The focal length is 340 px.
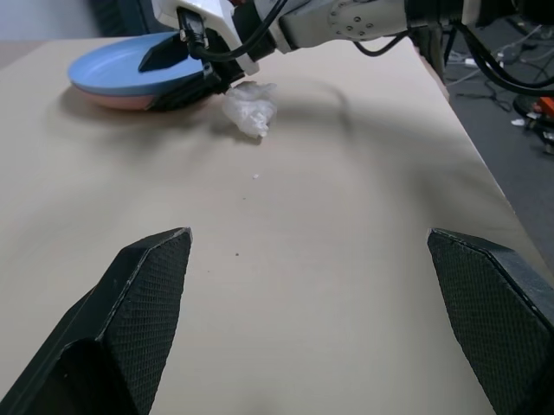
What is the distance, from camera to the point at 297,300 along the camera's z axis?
0.195 metres

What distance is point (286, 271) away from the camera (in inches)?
8.27

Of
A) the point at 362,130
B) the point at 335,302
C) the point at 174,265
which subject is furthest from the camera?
the point at 362,130

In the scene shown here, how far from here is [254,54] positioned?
1.048 ft

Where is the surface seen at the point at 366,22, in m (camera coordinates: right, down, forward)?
(0.075, -0.158, 0.287)

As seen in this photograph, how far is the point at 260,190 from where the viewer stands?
0.269m

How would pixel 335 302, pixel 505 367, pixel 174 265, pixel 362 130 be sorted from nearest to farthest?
pixel 505 367 < pixel 174 265 < pixel 335 302 < pixel 362 130

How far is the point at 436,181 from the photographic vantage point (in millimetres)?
265

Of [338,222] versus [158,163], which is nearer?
[338,222]

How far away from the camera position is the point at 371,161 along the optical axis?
11.37 inches

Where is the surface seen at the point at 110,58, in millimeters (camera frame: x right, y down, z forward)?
(-224, -202, 452)

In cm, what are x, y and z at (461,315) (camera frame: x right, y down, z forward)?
(4.5, 2.6, 8.4)

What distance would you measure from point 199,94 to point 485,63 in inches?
10.65

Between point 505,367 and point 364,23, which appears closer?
point 505,367

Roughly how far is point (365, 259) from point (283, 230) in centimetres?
5.8

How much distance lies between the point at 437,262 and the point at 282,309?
0.111 m

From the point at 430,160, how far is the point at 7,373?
1.037 ft

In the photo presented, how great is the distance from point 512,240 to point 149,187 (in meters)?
0.268

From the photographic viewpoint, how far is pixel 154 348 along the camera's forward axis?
0.073m

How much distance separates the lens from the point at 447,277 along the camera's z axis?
9.1 centimetres

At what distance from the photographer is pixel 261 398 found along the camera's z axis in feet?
0.517

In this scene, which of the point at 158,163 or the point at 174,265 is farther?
the point at 158,163

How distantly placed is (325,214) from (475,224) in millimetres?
103
